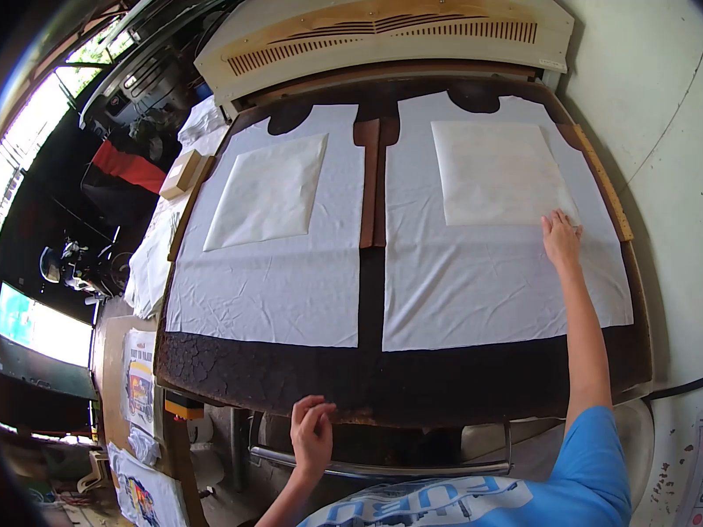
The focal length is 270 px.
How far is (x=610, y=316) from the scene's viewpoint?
0.35m

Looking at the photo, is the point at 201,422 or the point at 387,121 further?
the point at 201,422

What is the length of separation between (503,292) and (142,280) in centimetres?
135.0

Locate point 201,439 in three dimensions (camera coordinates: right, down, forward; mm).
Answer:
(-1075, 1167, 1350)

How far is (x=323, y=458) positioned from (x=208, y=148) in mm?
1595

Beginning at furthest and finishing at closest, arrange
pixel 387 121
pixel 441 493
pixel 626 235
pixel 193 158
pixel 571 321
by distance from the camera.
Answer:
pixel 193 158, pixel 387 121, pixel 626 235, pixel 571 321, pixel 441 493

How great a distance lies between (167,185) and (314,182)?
3.796ft

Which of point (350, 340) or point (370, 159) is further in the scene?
point (370, 159)

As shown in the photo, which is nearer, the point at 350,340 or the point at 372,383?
the point at 372,383

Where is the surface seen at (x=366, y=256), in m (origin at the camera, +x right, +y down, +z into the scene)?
(0.030, -0.013, 0.533)

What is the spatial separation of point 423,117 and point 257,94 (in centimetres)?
78.2

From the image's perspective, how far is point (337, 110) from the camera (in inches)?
30.22

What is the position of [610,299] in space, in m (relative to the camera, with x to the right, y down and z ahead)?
(0.526, 0.065, 0.357)

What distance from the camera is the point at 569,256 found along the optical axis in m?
0.36

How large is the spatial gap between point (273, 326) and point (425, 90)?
0.82m

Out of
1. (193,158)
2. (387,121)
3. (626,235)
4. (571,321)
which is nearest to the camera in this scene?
(571,321)

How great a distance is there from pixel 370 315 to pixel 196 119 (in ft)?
6.03

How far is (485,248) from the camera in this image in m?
0.48

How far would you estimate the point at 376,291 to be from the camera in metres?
0.50

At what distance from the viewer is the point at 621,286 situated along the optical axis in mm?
356

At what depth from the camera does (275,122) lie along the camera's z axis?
2.737 ft

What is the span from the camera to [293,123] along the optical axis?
797mm

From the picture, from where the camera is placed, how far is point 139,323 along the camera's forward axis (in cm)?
90.7
